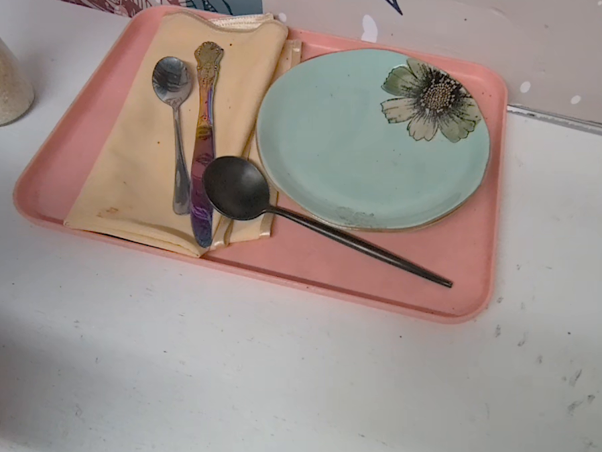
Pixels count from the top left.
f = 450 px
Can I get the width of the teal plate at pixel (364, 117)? 19.5 centimetres
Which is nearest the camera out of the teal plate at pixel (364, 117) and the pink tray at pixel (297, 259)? The pink tray
